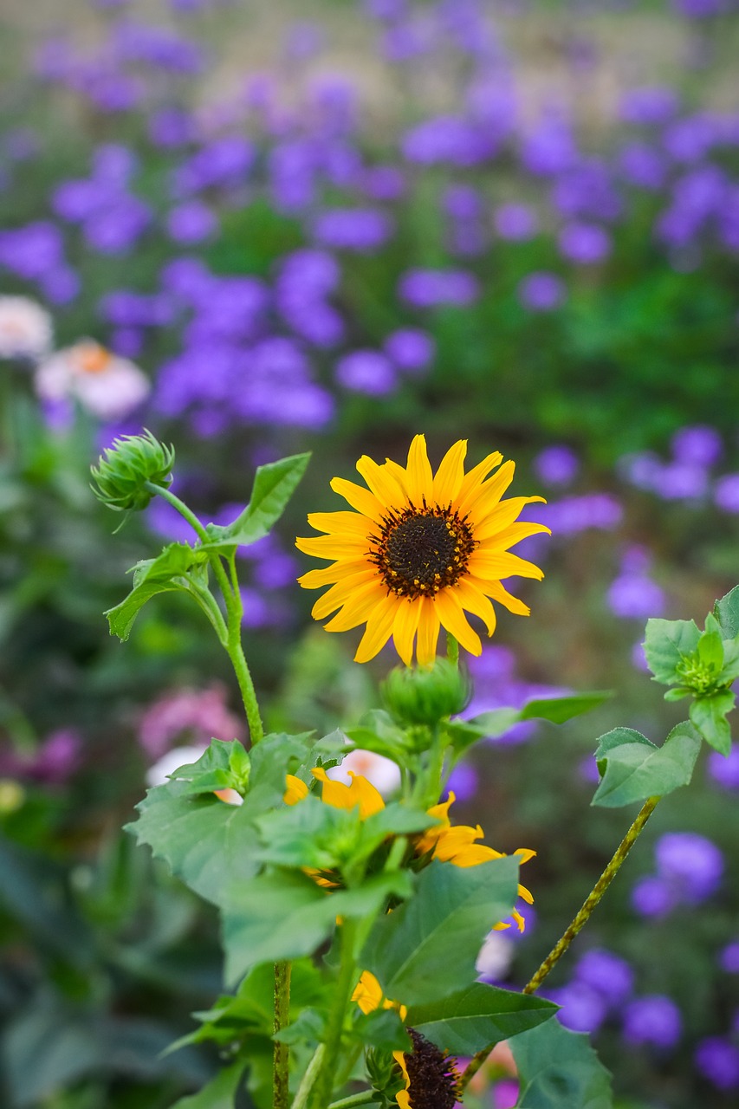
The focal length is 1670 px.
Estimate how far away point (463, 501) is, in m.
0.59
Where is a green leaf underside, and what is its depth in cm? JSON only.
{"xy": [439, 930], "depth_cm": 50.7}
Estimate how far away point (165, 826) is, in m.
0.52
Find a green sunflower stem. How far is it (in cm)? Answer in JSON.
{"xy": [576, 923], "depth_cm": 52.6}
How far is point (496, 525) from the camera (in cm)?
58.3
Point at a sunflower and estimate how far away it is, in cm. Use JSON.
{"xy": [419, 553], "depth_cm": 58.6}
